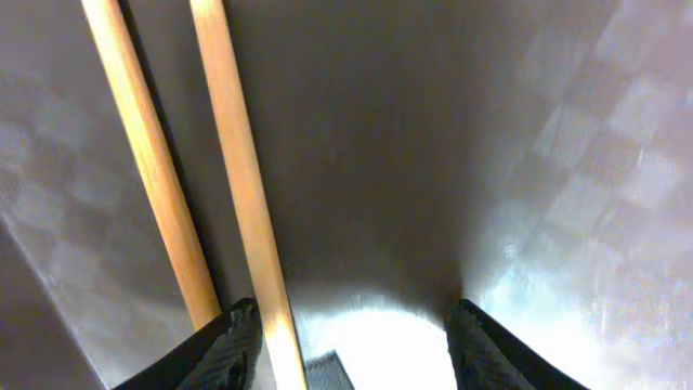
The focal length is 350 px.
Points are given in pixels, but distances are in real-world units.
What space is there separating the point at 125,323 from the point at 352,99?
8.9cm

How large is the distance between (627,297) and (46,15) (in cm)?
15.8

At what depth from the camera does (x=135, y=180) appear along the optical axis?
8.9cm

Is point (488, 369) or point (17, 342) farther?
point (17, 342)

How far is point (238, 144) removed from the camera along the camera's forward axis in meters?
0.082

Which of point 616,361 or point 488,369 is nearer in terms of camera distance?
point 488,369

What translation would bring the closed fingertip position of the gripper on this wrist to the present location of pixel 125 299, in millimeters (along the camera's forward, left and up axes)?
(2, 62, 5)

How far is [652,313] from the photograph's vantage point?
92 mm

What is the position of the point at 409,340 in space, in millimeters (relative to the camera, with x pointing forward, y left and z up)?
(98, -17, -40)

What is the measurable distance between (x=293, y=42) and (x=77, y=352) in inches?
4.28

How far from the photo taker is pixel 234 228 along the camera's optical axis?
0.090 m

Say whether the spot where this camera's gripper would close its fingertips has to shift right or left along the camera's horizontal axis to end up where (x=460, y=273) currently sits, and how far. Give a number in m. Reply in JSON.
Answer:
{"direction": "right", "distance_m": 0.030}

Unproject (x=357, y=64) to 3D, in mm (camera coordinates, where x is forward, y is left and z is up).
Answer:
(80, -2, 30)

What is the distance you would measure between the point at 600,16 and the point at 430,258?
0.066 metres

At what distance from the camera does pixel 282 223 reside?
0.090 metres

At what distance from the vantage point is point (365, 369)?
0.330 ft

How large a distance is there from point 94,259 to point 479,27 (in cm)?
11.3

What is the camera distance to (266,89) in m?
0.082

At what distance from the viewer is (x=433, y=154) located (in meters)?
0.084

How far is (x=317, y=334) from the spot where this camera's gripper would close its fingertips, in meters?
0.010

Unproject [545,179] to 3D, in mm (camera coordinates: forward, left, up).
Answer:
(84, -47, 4)

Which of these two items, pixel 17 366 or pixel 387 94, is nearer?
pixel 387 94

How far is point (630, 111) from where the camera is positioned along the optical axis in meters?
0.079
